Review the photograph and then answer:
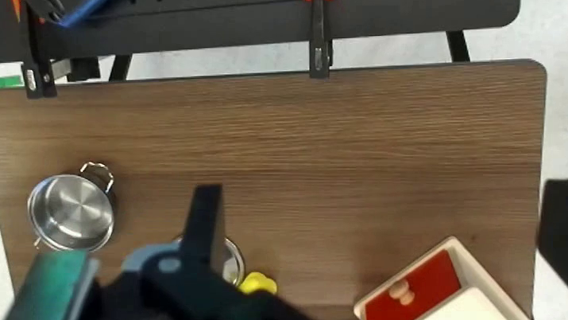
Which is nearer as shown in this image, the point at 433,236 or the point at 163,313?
the point at 163,313

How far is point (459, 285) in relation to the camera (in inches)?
22.99

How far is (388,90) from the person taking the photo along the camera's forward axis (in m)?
0.619

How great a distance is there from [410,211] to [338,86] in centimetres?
16.5

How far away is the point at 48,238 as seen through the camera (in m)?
0.713

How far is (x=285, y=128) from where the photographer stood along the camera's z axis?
0.646 metres

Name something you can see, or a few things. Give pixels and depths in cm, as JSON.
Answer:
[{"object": "drawer", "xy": [412, 291], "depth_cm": 63.3}, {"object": "desk", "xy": [287, 130], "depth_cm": 64.7}]

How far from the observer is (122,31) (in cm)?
56.6

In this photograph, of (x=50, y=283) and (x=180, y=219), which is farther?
(x=180, y=219)

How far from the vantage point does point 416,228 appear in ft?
2.187

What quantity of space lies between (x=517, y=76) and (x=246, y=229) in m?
0.344

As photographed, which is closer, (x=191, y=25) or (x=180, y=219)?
(x=191, y=25)

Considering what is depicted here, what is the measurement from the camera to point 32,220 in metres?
0.698

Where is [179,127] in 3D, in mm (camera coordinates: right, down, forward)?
(-118, -37, 660)

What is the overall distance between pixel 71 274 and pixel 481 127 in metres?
0.573

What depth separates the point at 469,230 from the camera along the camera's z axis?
2.167 ft

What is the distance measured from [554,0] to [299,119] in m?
0.841

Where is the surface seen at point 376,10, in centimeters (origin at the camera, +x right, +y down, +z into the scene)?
(8.6, -13.8, 53.4)
